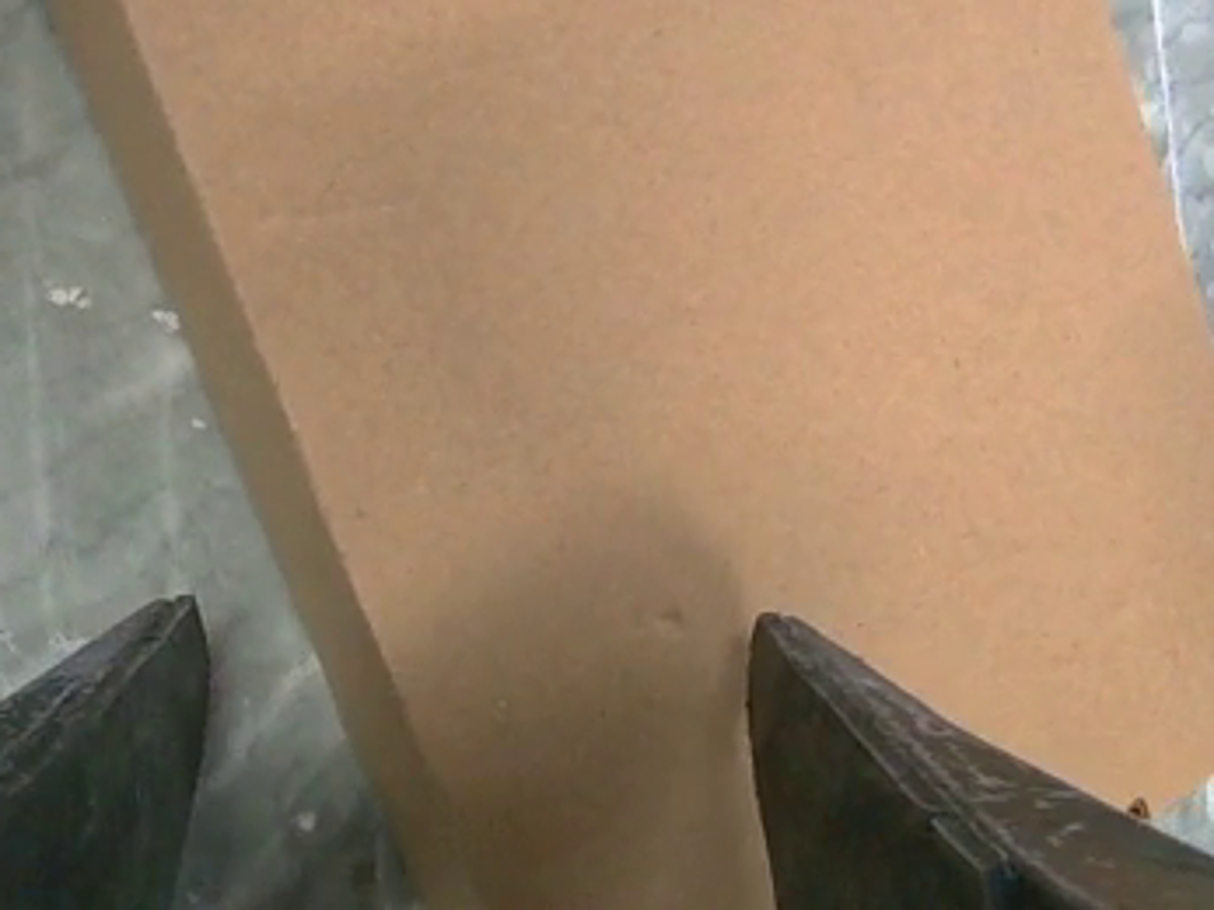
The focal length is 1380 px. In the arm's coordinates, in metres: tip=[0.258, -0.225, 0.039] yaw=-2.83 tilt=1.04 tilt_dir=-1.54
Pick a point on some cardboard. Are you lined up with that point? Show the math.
Cardboard: at (582, 22)
Spot straight below the gripper: (501, 651)
Error right in the image ~ 0.008 m
Error up in the image ~ 0.071 m
Image right, in the arm's axes = (cos(yaw), sin(yaw)) = (cos(-2.83), sin(-2.83)) = (-0.952, -0.307)
Image up, in the arm's axes = (-sin(yaw), cos(yaw)) = (0.307, -0.952)
Move = error right * image right + error up * image up = 0.008 * (-0.952, -0.307) + 0.071 * (0.307, -0.952) = (0.014, -0.070) m
Target = tip + move = (0.258, -0.225) + (0.014, -0.070) = (0.272, -0.295) m
Distance to move = sqrt(0.014**2 + (-0.070)**2) = 0.071 m
Lined up (within 0.02 m)? 0.071 >= 0.02, so no
